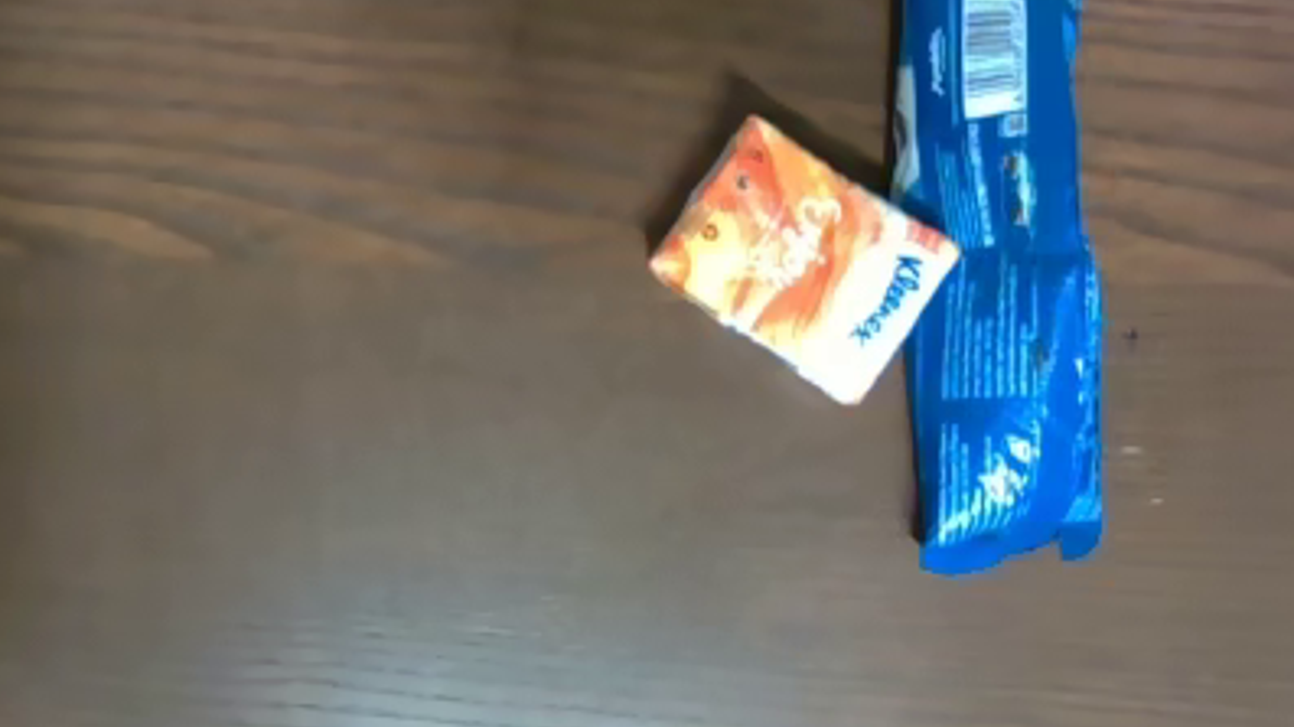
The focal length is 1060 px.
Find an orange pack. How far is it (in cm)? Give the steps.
Location: (790, 249)
Edges: (701, 190), (909, 330)
Size in pixels = √((909 - 701)² + (330 - 190)²) = 251 px
True size ≈ 7.2 cm
Distance = focal length · true size / size in pixels = 1060 · 7.2 / 251 = 30.4 cm
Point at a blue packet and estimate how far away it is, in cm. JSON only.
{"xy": [1002, 353], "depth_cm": 29.8}
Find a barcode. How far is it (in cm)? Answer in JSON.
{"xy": [992, 14], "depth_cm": 29.8}
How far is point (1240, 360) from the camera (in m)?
0.33
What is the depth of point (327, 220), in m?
0.33
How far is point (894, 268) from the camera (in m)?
0.30
